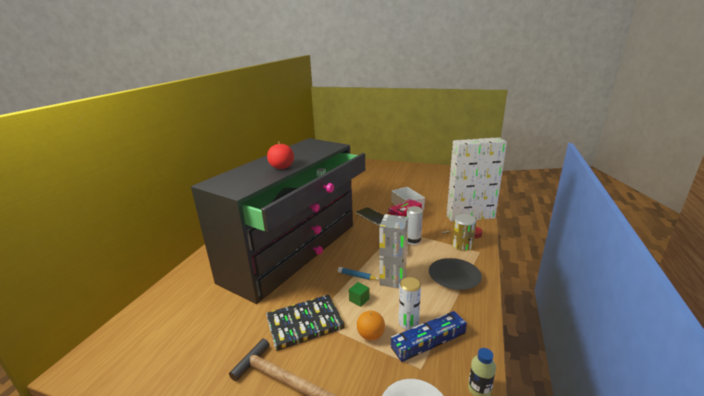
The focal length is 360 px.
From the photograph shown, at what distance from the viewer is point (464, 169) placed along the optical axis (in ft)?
4.436

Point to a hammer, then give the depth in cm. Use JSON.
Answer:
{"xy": [274, 372], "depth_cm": 81.7}

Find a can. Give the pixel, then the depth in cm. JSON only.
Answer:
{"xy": [463, 232], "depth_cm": 122.2}

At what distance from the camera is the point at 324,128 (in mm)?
2163

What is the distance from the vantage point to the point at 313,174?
126.0 cm

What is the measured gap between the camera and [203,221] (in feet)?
3.397

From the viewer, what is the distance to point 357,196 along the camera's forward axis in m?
1.686

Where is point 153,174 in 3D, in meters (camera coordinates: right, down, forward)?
(-0.602, -0.073, 1.104)

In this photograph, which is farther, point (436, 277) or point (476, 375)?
point (436, 277)

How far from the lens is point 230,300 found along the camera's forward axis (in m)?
1.071

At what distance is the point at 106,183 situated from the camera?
963mm

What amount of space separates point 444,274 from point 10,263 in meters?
1.084

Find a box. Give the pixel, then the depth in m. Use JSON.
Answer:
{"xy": [475, 177], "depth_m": 1.373}

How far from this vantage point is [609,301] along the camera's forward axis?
1.118 metres

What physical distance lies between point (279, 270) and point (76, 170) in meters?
0.572

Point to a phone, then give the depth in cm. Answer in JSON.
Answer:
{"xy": [371, 215], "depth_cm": 149.9}

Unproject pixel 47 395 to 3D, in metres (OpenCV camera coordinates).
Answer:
(-0.680, 0.441, 0.813)

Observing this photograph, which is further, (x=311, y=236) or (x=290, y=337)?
(x=311, y=236)

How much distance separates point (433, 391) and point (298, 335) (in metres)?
0.344

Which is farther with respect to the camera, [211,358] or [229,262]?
[229,262]

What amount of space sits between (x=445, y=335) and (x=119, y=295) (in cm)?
90.6
